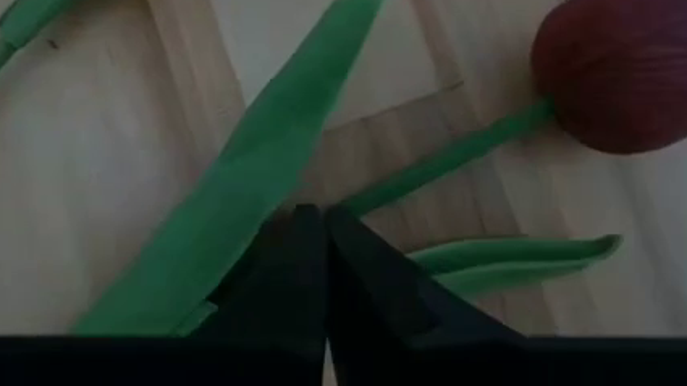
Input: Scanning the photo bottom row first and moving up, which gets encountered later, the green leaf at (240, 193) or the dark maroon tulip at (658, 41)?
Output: the dark maroon tulip
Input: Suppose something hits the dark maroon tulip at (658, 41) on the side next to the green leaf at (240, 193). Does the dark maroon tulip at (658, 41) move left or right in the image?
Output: right
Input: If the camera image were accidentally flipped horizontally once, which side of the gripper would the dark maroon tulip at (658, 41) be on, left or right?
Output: left
